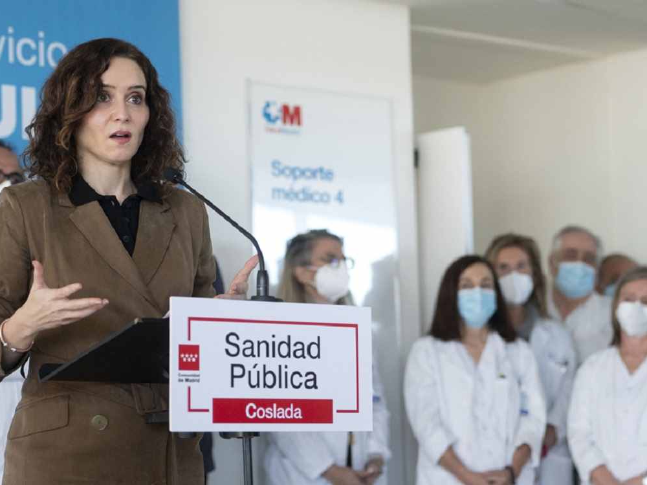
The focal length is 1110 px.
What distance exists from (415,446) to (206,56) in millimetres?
2369

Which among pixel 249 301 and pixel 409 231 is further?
pixel 409 231

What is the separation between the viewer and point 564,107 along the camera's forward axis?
8.06m

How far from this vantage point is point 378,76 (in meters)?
6.07

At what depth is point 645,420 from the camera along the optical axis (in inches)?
208

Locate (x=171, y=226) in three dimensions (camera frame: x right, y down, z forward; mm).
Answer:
(-286, -31, 2084)

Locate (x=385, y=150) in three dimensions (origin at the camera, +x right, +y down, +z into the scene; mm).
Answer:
(334, -495, 6025)

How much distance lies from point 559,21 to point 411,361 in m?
2.53

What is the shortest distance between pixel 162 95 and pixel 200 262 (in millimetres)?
339

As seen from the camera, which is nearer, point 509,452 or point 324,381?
point 324,381

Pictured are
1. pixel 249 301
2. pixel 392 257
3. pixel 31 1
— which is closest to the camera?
pixel 249 301

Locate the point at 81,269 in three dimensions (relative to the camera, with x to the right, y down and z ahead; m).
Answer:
(-0.43, 0.05, 1.96)

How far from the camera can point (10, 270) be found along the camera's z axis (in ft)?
6.34

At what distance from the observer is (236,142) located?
5.47 m

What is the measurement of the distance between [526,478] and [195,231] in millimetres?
3625

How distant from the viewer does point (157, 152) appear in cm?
219

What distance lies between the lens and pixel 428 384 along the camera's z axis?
5.38 m

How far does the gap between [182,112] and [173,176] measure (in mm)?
3267

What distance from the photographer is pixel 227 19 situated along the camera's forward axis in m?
5.50

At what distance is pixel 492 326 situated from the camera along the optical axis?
222 inches

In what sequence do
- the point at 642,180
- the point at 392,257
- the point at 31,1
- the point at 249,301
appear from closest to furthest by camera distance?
the point at 249,301 < the point at 31,1 < the point at 392,257 < the point at 642,180

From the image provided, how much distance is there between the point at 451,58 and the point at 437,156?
66.1 inches

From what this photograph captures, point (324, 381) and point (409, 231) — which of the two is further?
point (409, 231)
